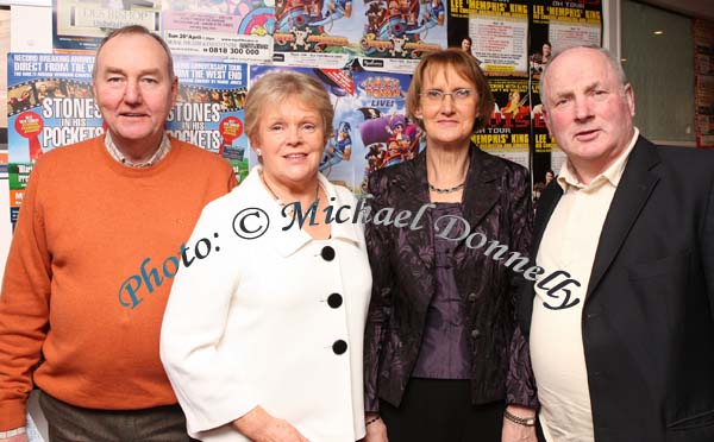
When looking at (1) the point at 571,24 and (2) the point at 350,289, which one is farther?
(1) the point at 571,24

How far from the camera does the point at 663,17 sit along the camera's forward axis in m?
2.73

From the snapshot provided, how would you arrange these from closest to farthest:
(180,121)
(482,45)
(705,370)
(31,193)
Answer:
(705,370) < (31,193) < (180,121) < (482,45)

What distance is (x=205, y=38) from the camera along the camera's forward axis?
1884mm

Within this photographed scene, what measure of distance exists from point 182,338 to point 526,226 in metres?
0.99

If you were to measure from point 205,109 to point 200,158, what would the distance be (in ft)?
0.93

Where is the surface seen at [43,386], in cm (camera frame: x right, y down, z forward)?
(-83, 44, 158)

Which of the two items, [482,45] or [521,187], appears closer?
[521,187]

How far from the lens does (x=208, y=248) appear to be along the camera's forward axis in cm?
139

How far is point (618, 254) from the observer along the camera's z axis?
4.51 ft

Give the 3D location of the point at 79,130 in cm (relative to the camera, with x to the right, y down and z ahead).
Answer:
(-85, -28, 181)

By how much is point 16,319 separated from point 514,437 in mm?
1375

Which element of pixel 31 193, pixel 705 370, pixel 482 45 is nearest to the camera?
pixel 705 370

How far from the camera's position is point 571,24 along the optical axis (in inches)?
94.2

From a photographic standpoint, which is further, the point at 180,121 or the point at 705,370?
the point at 180,121

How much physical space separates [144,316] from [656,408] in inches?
48.6

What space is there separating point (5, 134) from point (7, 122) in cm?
4

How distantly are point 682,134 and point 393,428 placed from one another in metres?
2.11

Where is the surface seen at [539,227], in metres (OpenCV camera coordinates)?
(0.51, 0.02, 1.67)

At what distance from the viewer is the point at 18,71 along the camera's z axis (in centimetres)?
175

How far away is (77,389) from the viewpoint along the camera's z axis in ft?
5.04

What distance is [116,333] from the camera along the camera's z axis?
1.50m

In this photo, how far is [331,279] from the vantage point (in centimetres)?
144
